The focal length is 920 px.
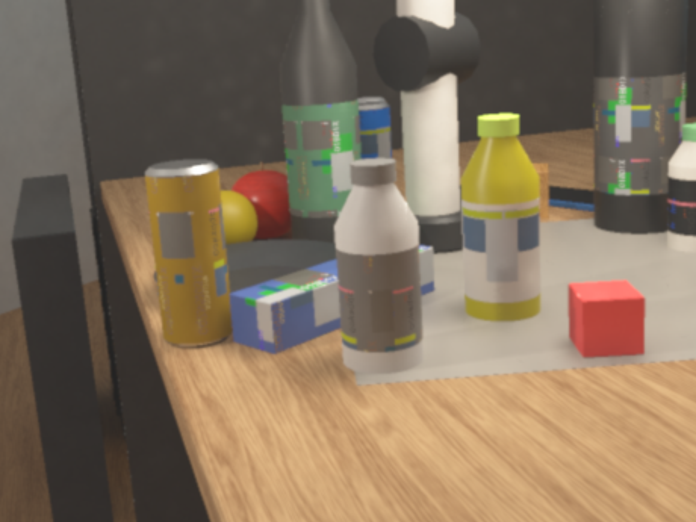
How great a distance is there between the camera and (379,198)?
0.593 m

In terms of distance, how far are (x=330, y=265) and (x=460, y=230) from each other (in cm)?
20.7

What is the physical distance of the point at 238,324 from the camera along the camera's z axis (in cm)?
67.9

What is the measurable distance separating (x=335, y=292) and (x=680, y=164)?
0.363 m

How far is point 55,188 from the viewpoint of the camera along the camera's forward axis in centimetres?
245.6

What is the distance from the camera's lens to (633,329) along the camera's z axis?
612 millimetres

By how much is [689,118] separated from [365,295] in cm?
136.5

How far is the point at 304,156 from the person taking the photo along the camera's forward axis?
89.7cm

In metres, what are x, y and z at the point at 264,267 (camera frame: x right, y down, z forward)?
(-0.080, 0.006, 0.879)

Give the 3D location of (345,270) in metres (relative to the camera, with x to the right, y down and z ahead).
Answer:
(-0.002, 0.006, 0.604)

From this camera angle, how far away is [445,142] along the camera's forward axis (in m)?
0.895

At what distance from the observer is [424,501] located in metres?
0.451

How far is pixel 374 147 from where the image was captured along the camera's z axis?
1029mm

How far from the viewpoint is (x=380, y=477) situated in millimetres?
477

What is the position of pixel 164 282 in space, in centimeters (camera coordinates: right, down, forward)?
(-13.4, 1.5, 67.0)
